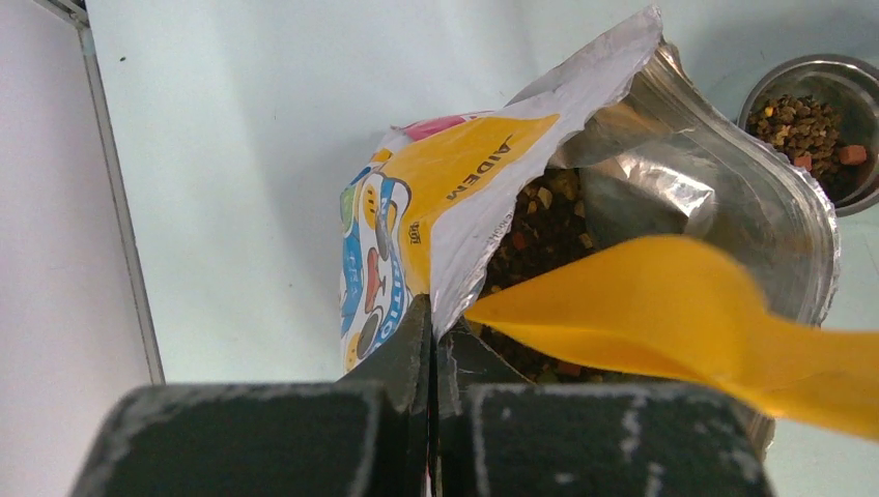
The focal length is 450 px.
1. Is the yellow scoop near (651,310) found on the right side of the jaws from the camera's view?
yes
